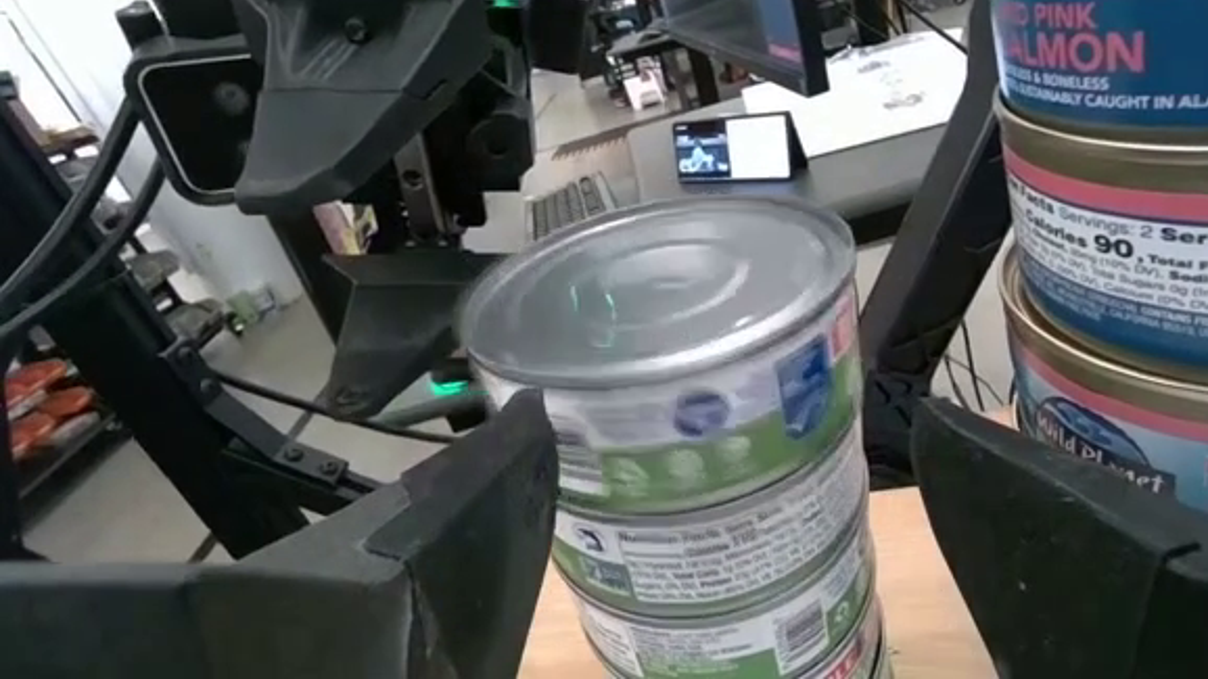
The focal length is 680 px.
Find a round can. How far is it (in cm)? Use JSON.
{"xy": [703, 563], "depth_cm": 13.6}
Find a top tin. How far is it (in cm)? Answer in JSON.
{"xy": [661, 291], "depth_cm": 12.4}
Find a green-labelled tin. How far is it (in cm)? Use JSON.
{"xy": [774, 640], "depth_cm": 14.9}
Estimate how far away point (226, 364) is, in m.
3.321
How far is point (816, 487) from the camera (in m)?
0.137
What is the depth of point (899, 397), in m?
0.370
